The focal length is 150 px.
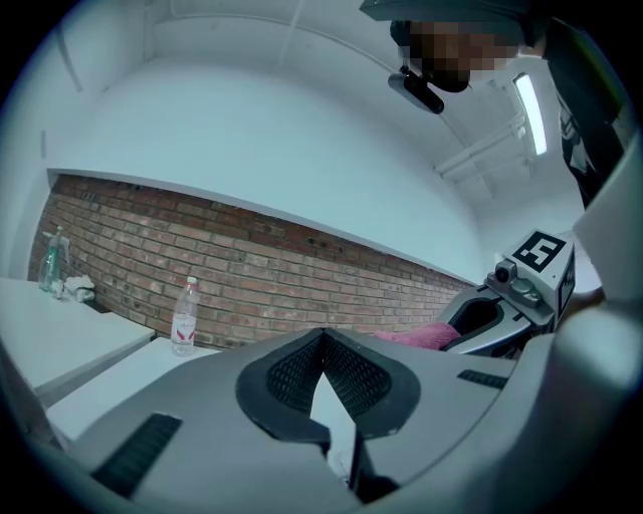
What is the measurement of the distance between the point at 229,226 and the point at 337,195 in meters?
0.60

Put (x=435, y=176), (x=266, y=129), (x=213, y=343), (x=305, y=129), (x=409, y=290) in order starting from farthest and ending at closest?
1. (x=435, y=176)
2. (x=409, y=290)
3. (x=305, y=129)
4. (x=266, y=129)
5. (x=213, y=343)

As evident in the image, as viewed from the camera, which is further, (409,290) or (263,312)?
(409,290)

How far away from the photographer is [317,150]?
828 millimetres

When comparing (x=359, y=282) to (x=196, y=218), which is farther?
(x=359, y=282)

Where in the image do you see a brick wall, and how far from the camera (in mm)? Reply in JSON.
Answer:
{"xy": [252, 272], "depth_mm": 697}

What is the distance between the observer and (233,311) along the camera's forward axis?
630 mm

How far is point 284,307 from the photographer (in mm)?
729

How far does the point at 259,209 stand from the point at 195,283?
428mm

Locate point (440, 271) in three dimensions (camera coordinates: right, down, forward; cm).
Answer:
(116.4, 13.0, 124.2)

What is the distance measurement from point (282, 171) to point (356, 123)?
956mm

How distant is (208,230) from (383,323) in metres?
1.19

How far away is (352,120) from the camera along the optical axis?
1.04m

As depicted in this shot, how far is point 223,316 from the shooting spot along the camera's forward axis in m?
0.61

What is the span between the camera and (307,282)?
801mm

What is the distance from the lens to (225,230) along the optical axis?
0.67 metres

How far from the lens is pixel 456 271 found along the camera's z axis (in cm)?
132.2

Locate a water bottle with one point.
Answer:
(183, 316)

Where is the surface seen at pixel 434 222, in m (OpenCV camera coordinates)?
(1.112, -0.350, 1.254)
